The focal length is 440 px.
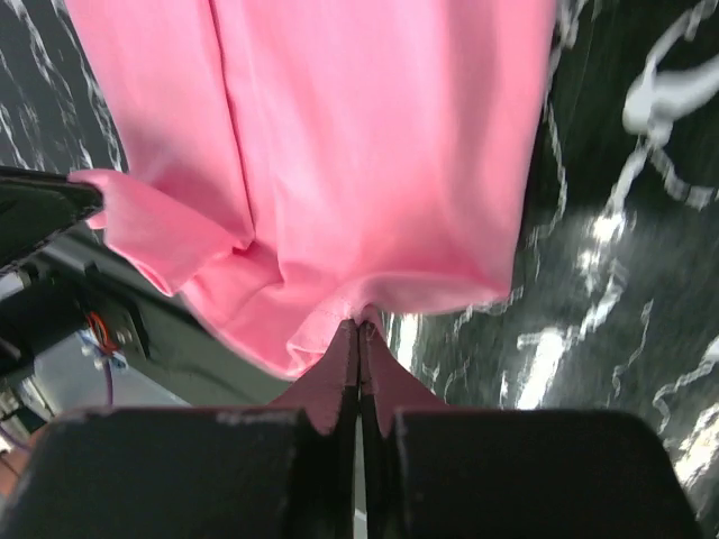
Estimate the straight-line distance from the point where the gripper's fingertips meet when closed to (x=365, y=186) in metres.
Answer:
0.070

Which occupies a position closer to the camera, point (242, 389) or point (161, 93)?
point (161, 93)

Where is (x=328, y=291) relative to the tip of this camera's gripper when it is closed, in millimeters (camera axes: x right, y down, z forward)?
(-16, -11, 71)

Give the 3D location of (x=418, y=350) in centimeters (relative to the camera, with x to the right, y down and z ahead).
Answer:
(2.9, 4.1, 23.4)

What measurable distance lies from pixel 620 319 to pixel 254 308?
169 millimetres

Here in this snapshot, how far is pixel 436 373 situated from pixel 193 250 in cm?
14.4

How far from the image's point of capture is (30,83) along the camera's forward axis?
295 mm

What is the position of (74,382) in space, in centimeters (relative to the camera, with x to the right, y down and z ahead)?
(-42.1, 15.8, 63.4)

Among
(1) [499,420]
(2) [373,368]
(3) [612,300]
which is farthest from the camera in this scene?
(3) [612,300]

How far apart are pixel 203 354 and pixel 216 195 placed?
6.73 inches

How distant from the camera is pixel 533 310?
0.610ft

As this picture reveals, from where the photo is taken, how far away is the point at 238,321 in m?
0.230

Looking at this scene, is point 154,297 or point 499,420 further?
point 154,297

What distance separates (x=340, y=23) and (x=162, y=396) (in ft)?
1.397

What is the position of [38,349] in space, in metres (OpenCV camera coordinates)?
(-0.295, 0.068, 0.394)

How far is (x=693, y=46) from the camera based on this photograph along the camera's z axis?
0.118m

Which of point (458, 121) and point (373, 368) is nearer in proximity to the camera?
point (373, 368)

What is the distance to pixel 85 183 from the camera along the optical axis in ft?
0.730

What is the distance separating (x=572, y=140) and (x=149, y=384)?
461 mm

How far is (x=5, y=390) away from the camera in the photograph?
0.371 metres

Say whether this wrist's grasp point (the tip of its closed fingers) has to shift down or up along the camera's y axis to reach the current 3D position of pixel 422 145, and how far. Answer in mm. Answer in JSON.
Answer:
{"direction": "up", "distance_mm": 69}

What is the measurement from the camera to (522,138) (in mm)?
150

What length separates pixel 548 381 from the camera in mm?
200

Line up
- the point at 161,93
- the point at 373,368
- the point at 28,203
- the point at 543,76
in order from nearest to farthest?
the point at 373,368
the point at 543,76
the point at 28,203
the point at 161,93

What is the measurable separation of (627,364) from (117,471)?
0.629 ft

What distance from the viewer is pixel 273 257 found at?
9.35 inches

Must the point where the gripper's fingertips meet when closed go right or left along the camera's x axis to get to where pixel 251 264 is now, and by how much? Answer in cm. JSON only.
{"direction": "left", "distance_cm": 6.0}
